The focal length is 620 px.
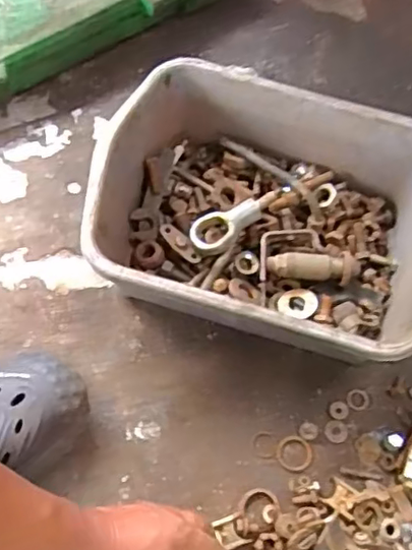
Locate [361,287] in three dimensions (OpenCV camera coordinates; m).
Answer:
(0.160, 0.013, 0.637)

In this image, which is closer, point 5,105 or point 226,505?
point 226,505

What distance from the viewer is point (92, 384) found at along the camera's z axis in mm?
616

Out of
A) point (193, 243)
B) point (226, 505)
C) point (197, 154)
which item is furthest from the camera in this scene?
point (197, 154)

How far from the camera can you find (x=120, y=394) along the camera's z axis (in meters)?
0.613

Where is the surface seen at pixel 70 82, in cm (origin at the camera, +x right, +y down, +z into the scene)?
(-16.4, -23.0, 76.3)

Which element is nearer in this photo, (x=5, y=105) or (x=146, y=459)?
(x=146, y=459)

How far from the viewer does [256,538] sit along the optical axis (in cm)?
55.4

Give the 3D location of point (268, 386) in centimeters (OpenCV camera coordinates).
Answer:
(6.3, 11.5, 62.4)

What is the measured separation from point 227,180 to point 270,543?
375 millimetres

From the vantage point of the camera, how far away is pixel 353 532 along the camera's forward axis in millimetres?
558

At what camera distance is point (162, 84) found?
2.094ft

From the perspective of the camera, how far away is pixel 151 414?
607mm

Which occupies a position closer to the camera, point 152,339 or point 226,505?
point 226,505

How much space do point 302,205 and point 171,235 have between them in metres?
0.145

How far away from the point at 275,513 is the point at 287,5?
61.5 centimetres

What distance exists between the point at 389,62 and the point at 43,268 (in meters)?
0.486

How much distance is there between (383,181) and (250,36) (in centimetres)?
26.7

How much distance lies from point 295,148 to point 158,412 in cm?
31.3

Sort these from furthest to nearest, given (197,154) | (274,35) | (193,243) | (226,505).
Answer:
1. (274,35)
2. (197,154)
3. (193,243)
4. (226,505)

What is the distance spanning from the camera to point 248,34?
2.621ft

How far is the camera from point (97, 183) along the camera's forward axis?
1.886 ft

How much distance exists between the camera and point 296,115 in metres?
0.637
